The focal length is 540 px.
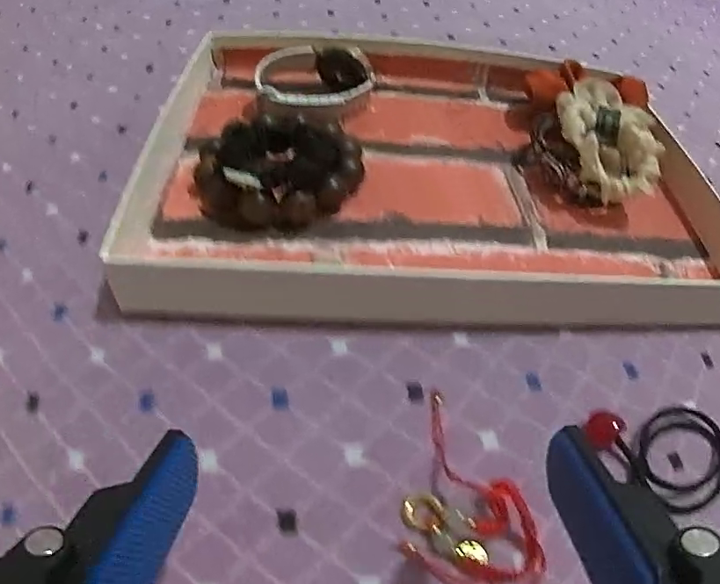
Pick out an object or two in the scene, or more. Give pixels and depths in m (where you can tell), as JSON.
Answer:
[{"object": "white bangle", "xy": [313, 82]}, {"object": "cream scrunchie", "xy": [610, 140], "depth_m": 0.305}, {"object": "dark bead bracelet", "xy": [280, 175]}, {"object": "white tray", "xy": [430, 299], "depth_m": 0.226}]

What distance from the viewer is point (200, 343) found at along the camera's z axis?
0.738ft

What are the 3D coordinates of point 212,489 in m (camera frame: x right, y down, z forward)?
(-0.053, 0.071, 0.181)

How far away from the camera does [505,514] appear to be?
0.570 feet

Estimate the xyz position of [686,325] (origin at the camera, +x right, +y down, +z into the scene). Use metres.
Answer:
(0.173, 0.018, 0.251)

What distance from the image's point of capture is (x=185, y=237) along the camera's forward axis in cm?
26.5

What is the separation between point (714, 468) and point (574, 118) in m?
0.209

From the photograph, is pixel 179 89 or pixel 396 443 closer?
pixel 396 443

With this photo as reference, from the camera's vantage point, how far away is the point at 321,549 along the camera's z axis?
0.169 metres

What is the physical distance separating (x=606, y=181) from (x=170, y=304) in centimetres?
24.2

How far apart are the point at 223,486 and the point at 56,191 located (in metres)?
0.215

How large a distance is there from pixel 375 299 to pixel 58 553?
0.559 ft

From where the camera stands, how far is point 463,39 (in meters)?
0.464

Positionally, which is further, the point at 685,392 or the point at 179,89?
the point at 179,89

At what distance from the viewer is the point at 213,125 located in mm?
335

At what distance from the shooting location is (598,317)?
0.240 m

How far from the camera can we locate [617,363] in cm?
23.6

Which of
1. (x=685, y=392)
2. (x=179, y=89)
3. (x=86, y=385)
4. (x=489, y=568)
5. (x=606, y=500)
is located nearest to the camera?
(x=606, y=500)
